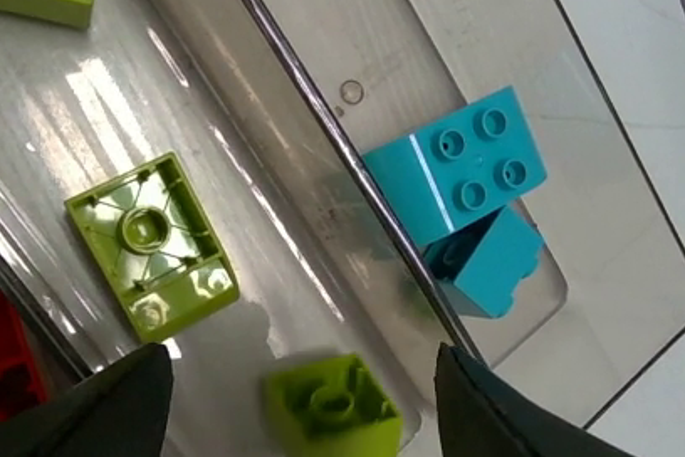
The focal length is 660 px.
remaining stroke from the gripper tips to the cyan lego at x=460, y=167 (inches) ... 2.6
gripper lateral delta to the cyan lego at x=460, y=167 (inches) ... right: 1.7
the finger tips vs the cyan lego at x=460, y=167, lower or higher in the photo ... lower
